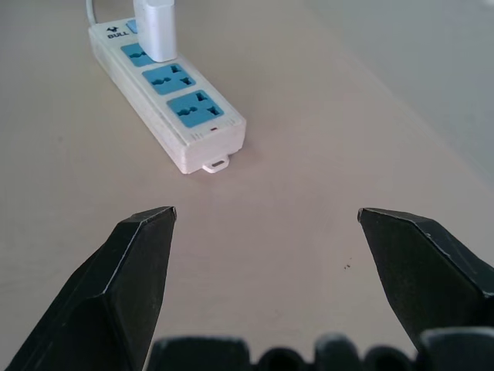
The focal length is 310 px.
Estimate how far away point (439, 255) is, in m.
0.07
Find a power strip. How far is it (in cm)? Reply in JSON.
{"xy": [193, 121], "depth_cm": 22.5}
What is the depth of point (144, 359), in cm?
7.2
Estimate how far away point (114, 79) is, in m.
0.28
